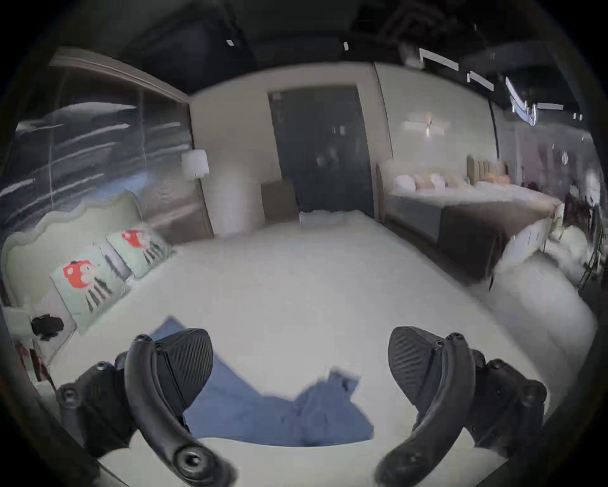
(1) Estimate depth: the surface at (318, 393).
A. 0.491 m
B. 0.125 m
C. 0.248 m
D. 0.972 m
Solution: C
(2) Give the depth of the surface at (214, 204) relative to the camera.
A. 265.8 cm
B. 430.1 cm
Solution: A
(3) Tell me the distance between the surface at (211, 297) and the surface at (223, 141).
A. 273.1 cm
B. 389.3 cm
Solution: A
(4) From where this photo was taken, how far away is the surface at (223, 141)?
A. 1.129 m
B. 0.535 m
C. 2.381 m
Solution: C
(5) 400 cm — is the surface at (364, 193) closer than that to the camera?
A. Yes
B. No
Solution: A
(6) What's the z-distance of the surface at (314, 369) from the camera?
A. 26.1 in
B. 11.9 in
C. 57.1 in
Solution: B
